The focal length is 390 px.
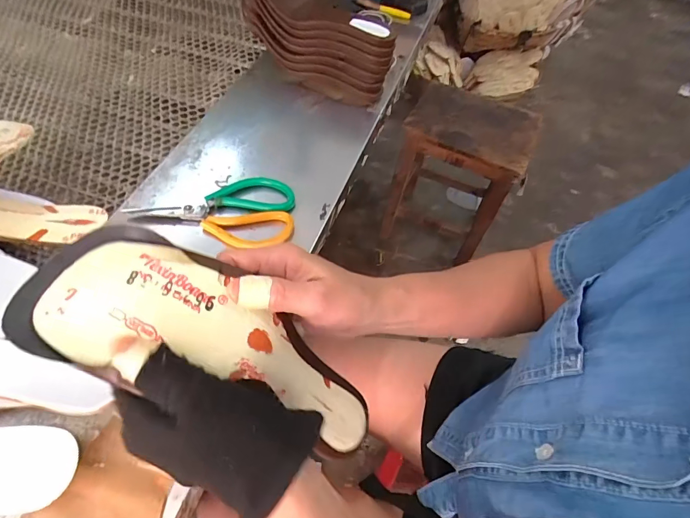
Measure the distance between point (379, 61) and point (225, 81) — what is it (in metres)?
0.258

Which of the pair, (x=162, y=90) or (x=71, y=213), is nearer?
(x=71, y=213)

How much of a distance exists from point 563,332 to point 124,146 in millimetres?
584

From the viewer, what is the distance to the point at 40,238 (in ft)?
1.430

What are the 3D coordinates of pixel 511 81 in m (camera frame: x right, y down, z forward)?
(0.669, -0.713, 1.578)

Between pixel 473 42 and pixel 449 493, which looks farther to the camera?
pixel 473 42

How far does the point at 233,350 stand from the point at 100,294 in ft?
0.254

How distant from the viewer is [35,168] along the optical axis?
1.687 feet

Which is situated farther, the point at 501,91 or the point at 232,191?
the point at 501,91

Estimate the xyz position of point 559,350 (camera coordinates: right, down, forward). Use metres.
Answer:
(0.135, 0.058, 0.245)

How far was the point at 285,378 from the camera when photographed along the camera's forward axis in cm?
25.6

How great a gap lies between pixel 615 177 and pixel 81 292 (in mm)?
1876

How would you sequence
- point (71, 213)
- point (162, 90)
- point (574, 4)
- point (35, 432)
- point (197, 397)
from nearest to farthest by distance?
point (197, 397) < point (35, 432) < point (71, 213) < point (162, 90) < point (574, 4)

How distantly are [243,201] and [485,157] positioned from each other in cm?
68.8

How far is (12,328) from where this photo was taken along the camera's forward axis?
0.190m

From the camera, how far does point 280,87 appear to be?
2.087ft

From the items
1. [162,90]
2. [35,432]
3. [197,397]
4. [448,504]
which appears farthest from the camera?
[162,90]

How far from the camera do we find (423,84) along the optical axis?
1.616m

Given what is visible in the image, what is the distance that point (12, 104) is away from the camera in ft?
1.906

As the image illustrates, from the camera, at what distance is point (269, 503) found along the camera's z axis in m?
0.188

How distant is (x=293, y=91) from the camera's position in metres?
0.641

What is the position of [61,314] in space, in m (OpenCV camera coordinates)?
(-0.148, 0.029, 0.201)

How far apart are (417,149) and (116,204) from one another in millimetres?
740
